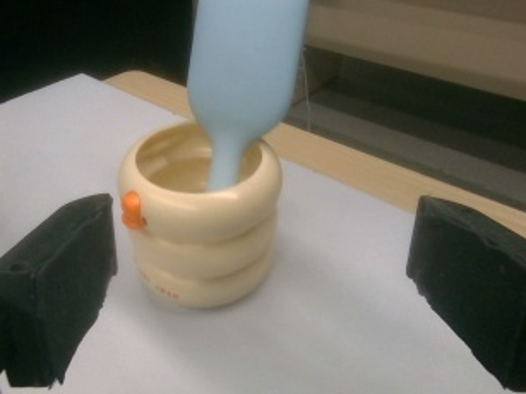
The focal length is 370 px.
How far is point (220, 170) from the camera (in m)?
0.24
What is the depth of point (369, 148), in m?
1.66
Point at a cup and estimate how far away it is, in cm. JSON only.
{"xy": [203, 232], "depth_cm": 20.7}
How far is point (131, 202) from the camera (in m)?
0.21
